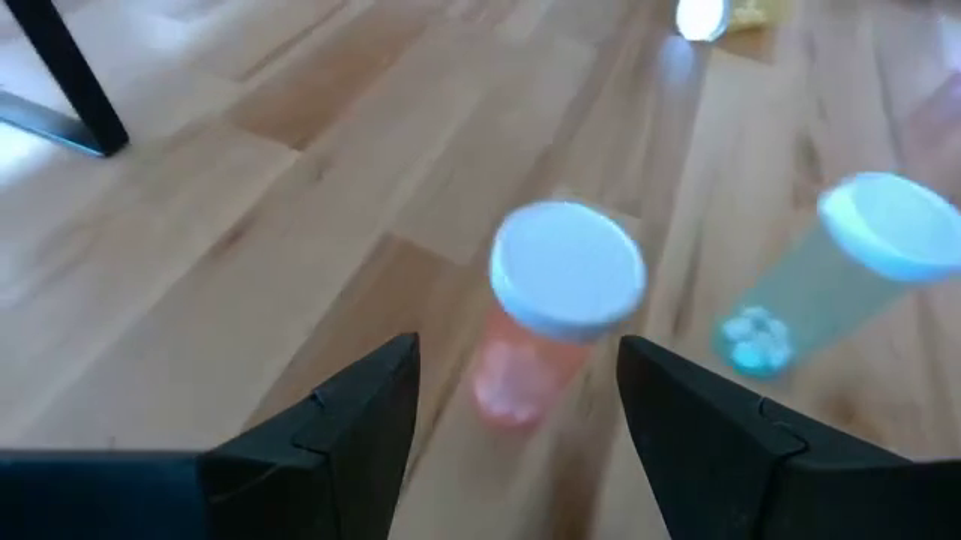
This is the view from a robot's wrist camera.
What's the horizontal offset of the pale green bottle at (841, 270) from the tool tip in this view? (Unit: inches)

right by 3

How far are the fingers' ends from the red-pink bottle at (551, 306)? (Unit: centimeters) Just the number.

3

